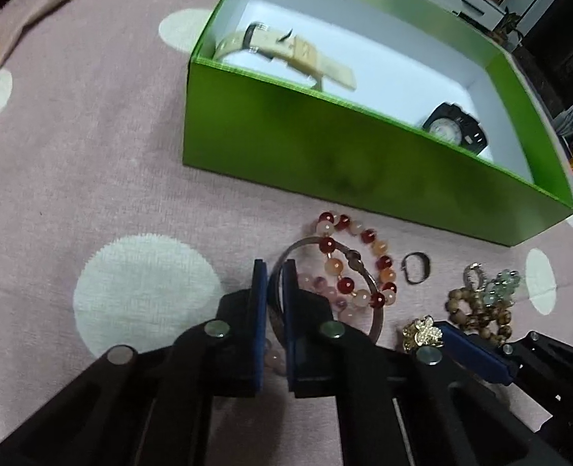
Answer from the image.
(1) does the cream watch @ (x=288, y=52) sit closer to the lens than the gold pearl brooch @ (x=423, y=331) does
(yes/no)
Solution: yes
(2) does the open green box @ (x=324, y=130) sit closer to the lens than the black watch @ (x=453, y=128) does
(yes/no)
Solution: yes
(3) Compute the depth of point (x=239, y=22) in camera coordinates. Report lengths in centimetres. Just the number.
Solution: 21
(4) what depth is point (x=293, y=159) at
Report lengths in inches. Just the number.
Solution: 6
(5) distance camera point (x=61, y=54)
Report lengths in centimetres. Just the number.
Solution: 15
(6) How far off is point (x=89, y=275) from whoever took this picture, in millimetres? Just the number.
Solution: 124
